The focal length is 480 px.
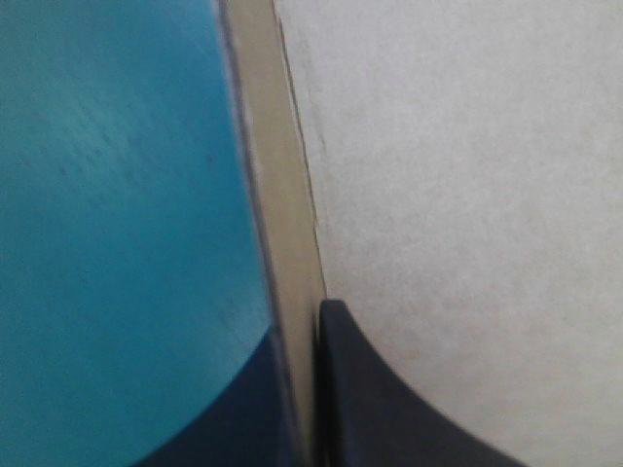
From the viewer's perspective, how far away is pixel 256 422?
0.069 meters

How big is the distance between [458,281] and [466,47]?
0.098 m

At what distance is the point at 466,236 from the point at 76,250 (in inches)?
7.61

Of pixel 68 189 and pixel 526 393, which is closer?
pixel 526 393

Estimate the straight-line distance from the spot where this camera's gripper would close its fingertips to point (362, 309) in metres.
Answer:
0.103

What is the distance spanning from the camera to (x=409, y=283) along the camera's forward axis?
8.38 inches

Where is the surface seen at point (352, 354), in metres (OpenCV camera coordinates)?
(0.008, 0.027, 0.089)

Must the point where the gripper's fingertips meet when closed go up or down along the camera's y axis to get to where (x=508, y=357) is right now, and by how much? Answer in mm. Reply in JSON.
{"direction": "down", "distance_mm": 31}

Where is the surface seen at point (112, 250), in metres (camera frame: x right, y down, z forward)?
(-0.099, 0.021, 0.247)

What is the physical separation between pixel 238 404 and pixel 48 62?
231mm

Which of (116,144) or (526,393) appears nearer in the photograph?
(526,393)

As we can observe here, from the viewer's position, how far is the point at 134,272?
0.804 ft

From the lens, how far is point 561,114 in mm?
193

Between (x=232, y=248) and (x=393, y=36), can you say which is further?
(x=232, y=248)

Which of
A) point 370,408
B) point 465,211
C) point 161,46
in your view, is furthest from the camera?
point 161,46

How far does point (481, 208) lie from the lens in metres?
0.203

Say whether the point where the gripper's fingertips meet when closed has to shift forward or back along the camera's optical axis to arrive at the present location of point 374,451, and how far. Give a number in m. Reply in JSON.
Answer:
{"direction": "back", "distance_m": 0.060}

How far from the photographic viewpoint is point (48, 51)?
243mm

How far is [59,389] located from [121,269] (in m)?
0.079

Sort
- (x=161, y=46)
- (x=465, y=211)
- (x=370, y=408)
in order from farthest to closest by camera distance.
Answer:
(x=161, y=46)
(x=465, y=211)
(x=370, y=408)

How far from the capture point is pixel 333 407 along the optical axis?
86mm

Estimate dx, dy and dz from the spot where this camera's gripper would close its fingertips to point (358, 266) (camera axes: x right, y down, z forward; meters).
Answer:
(0.021, -0.006, 0.098)

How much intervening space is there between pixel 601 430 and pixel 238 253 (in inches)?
6.77

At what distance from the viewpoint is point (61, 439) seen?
0.266m

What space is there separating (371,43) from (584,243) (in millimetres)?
120

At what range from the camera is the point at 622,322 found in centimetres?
19.5

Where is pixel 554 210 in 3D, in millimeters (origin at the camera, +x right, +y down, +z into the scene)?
(100, 1, 197)
